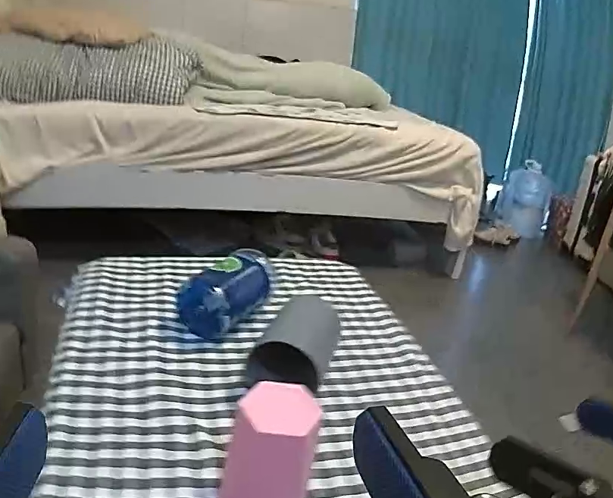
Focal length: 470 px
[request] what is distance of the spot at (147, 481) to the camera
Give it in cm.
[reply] 30.1 cm.
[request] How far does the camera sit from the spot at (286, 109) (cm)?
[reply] 188.2 cm.
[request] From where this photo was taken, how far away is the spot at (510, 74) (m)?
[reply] 3.445 m.
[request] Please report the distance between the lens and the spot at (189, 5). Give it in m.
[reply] 2.677 m.
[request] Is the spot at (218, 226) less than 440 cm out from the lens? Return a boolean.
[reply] True
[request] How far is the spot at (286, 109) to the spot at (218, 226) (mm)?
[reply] 599 mm.
